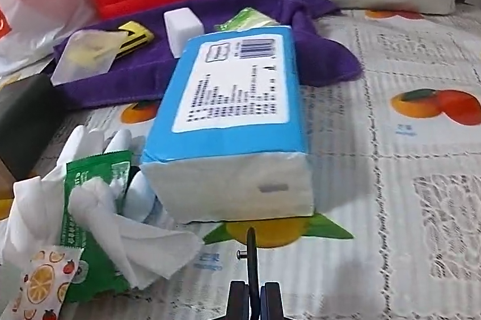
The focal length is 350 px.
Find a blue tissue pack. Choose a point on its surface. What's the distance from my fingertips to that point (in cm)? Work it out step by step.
Where the fingertips would meet: pixel (257, 298), depth ≈ 12.9 cm
Blue tissue pack: pixel (226, 143), depth ≈ 17.5 cm
Ahead = object depth − fingertip depth = 17.5 − 12.9 = 4.6 cm
Right of the fingertips ≈ -1.5 cm
Down from the fingertips ≈ -6.6 cm
Straight-line distance = √(ahead² + right² + down²) = √(4.6² + (-1.5)² + (-6.6)²) = 8.2 cm
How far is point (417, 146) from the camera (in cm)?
22.9
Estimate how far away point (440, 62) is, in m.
0.305
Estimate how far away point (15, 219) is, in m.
0.209
